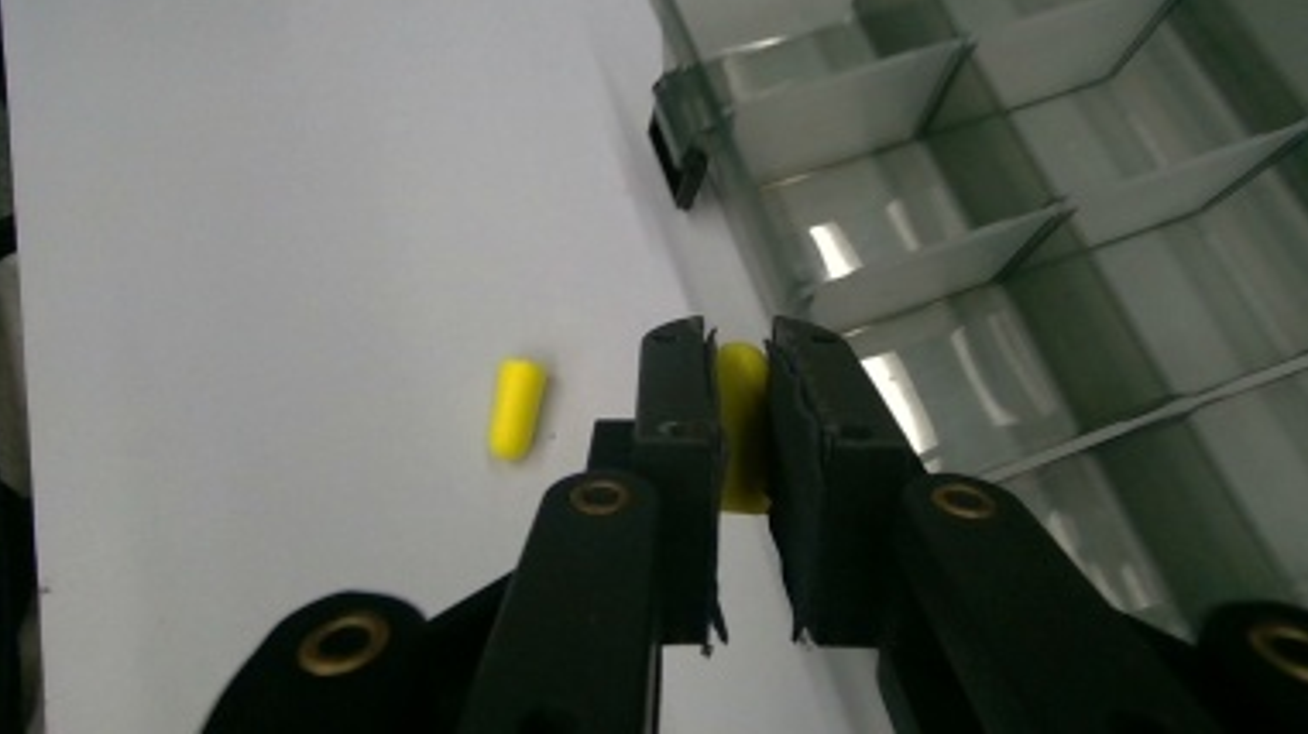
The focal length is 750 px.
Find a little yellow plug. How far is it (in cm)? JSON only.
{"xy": [523, 375], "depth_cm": 18.6}
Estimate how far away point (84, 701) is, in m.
0.18
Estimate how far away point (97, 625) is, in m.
0.18
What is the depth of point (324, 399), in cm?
19.9
